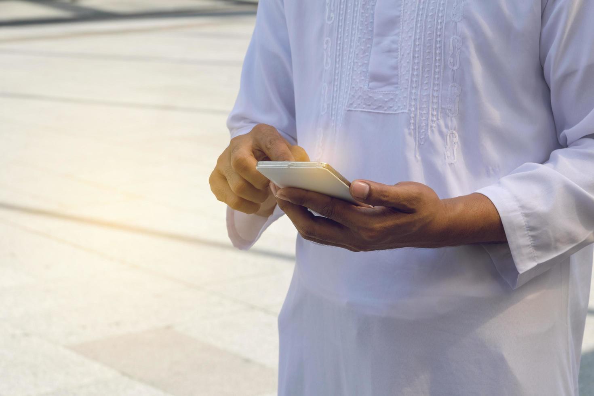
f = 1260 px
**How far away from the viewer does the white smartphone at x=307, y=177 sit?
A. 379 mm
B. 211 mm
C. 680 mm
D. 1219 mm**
D

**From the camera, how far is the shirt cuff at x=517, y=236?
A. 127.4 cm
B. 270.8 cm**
A

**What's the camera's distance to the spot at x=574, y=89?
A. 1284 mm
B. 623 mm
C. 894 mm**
A

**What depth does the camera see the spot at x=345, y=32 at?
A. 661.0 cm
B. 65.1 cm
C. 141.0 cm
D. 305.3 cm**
C

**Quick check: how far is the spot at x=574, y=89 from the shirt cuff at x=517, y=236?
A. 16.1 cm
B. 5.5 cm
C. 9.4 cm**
A

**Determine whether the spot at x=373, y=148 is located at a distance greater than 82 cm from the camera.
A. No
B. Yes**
B

